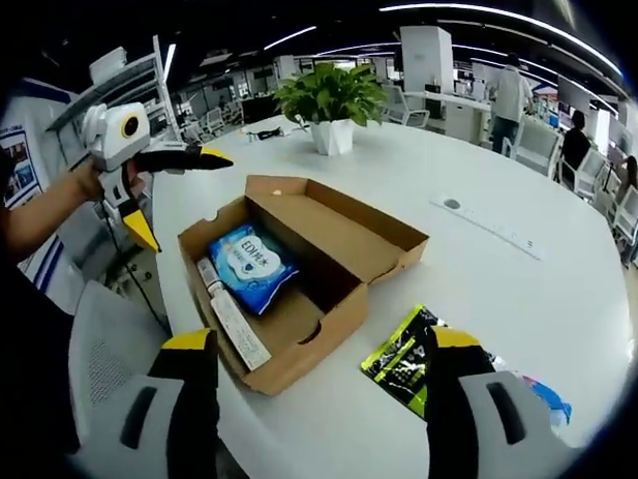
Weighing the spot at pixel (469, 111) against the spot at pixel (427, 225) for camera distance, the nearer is the spot at pixel (427, 225).
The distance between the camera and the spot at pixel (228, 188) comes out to 65.3 centimeters.
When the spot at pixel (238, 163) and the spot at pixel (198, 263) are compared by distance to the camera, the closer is the spot at pixel (198, 263).
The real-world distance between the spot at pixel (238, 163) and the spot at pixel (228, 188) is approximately 23.2 centimeters.
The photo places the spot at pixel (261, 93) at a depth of 567.2 centimeters.
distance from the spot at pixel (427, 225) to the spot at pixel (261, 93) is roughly 732.4 centimeters
